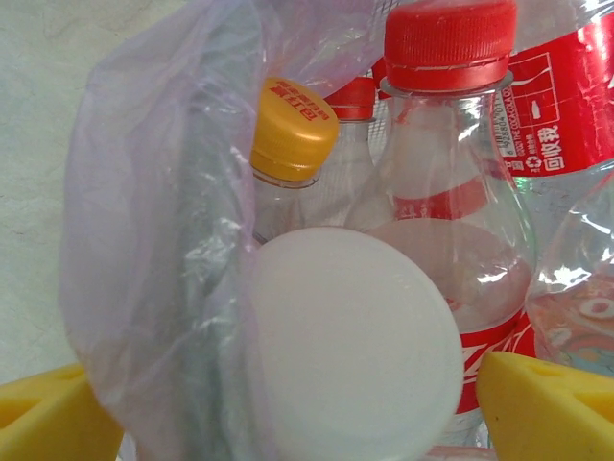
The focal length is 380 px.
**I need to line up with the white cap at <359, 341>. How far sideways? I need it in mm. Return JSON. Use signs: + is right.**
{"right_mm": 10}

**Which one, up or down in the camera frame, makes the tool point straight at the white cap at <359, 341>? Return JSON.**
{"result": "up"}

